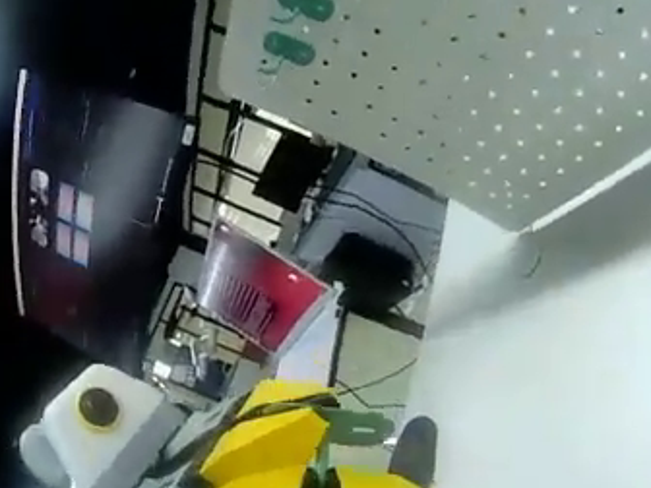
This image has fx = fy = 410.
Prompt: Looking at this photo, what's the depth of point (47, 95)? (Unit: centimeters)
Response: 52.1 cm

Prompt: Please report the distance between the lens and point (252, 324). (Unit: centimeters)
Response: 88.2 cm

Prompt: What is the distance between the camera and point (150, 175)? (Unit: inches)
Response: 23.0 in

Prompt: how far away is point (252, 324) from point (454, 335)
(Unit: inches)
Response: 19.8 in

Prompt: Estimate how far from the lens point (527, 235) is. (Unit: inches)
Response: 17.1 in

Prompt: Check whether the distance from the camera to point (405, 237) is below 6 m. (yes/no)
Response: Yes

